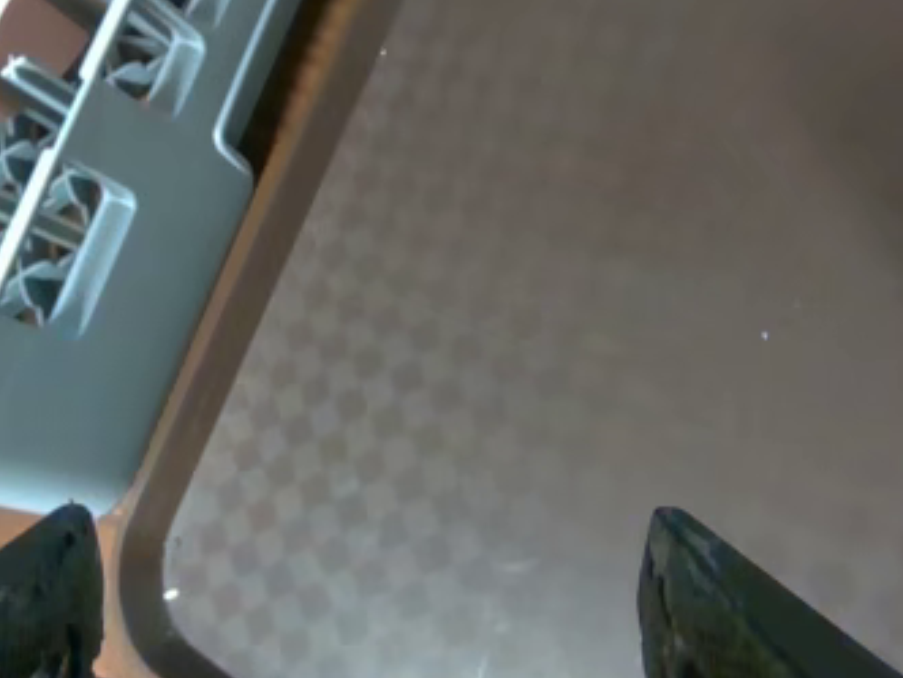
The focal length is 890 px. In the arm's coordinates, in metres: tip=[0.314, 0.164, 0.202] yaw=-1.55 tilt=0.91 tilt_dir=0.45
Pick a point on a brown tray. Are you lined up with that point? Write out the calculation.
Brown tray: at (781, 91)
Going straight down, the gripper lands at: (689, 600)
Gap right in the picture ≈ 0.050 m
Gap up in the picture ≈ 0.160 m
Picture right, in the arm's axes = (cos(yaw), sin(yaw)) = (cos(-1.55), sin(-1.55)) = (0.021, -1.000)
Picture up, in the arm's axes = (-sin(yaw), cos(yaw)) = (1.000, 0.021)
Move = gap right × picture right + gap up × picture up = 0.050 × (0.021, -1.000) + 0.160 × (1.000, 0.021) = (0.161, -0.047) m
Goal = tip + move = (0.314, 0.164) + (0.161, -0.047) = (0.475, 0.117) m
Distance to move = √(0.161² + (-0.047)²) = 0.168 m
Lined up (within 0.02 m)? 0.168 ≥ 0.02, so no
